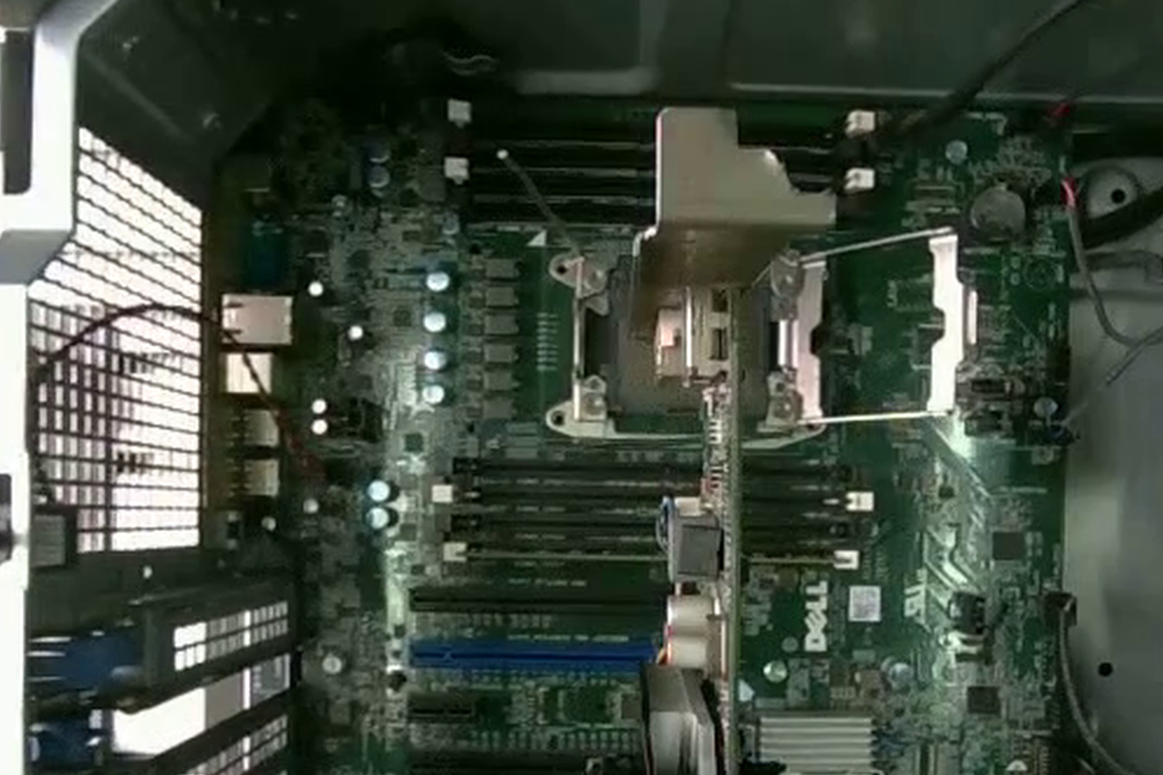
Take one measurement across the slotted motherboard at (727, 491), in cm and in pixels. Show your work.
Actual size ≈ 29.5 cm
Edge pixels: (254, 497), (1062, 488)
Size in pixels = √((1062 - 254)² + (497 - 488)²) = 808 px
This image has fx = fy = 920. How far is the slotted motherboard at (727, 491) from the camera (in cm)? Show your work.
Distance = focal length · actual size / size in pixels = 920 · 29.5 / 808 = 33.6 cm
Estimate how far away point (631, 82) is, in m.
0.33
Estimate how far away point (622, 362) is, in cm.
33.6
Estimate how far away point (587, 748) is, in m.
0.34
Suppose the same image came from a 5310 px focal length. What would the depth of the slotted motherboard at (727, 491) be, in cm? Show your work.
Distance = focal length · actual size / size in pixels = 5310 · 29.5 / 808 = 193.9 cm
